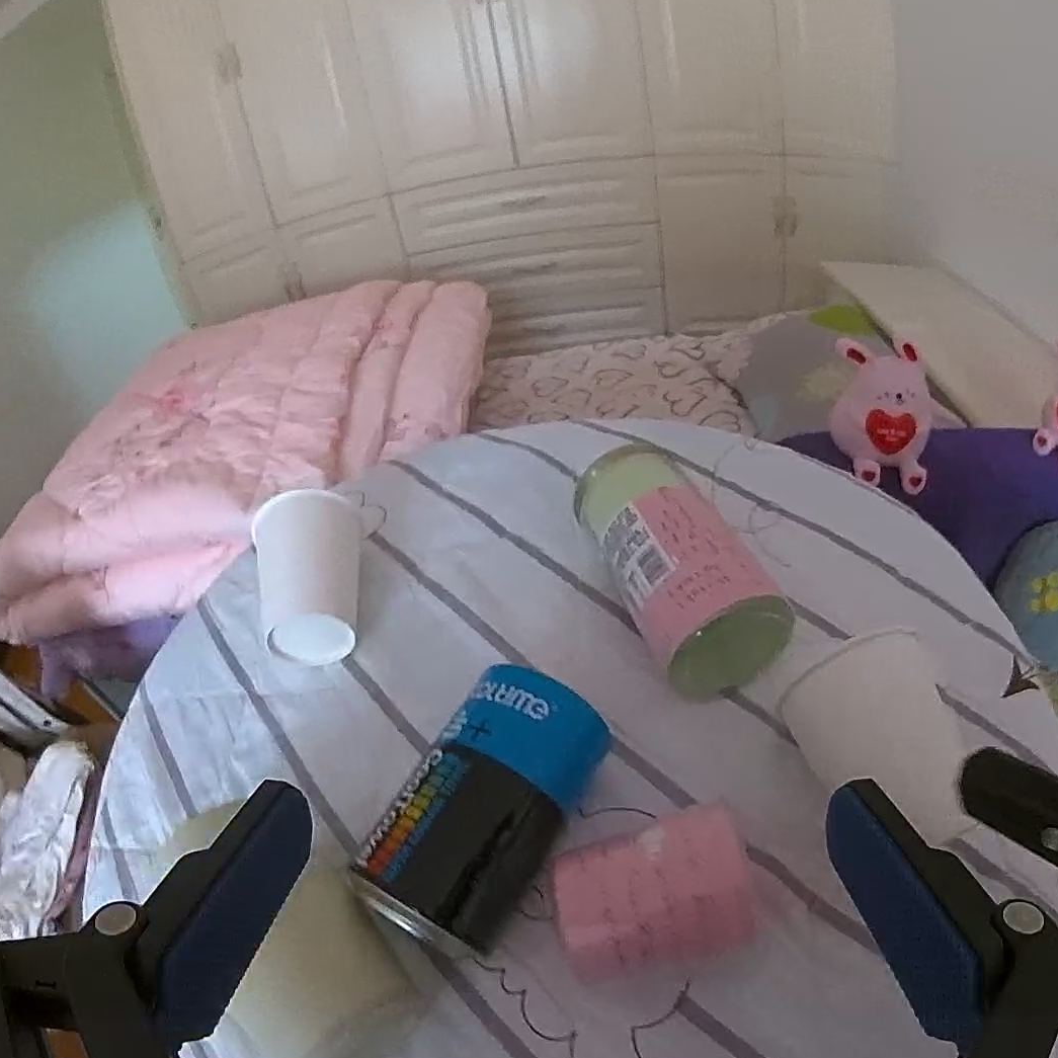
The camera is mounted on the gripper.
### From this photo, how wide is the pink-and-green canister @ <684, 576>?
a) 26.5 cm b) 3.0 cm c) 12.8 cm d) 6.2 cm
d

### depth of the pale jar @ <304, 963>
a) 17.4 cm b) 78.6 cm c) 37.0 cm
a

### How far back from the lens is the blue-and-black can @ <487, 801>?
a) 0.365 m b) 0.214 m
b

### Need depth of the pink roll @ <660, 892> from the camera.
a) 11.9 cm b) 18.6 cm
b

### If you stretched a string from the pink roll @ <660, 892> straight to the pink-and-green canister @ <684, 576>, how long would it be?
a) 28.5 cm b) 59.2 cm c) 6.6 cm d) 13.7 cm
d

